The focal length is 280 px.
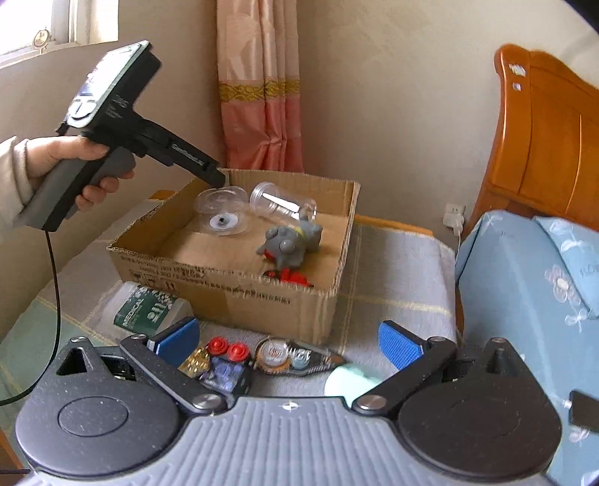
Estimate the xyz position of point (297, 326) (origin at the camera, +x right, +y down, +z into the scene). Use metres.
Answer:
(0.006, 0.064, 0.248)

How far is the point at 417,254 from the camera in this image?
385 mm

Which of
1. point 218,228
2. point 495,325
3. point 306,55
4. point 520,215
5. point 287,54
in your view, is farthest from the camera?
point 306,55

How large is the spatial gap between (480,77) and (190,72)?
37.60 inches

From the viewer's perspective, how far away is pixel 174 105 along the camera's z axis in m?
0.592

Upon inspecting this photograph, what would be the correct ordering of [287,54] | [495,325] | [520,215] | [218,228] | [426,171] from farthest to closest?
1. [426,171]
2. [520,215]
3. [287,54]
4. [495,325]
5. [218,228]

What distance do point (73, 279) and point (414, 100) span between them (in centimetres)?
109.4

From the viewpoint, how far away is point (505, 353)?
0.068 meters

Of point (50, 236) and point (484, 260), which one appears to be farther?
point (484, 260)

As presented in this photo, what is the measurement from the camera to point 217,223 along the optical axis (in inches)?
15.83

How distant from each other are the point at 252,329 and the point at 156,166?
1.721 feet

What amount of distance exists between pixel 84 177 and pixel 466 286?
99.3 cm

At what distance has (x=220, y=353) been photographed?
231mm

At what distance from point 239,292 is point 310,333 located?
75 millimetres

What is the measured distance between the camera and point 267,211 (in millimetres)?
413

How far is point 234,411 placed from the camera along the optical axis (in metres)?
0.054

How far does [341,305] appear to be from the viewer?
1.024 feet

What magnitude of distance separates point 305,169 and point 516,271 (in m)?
0.871

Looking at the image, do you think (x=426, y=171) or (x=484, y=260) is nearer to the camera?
(x=484, y=260)

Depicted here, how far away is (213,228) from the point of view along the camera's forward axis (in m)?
0.398

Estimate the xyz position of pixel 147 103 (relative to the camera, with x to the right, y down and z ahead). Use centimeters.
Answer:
(-32.3, -34.8, 50.2)

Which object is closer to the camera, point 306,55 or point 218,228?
point 218,228

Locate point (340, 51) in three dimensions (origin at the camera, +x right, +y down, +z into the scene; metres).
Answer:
(0.181, -0.738, 0.794)
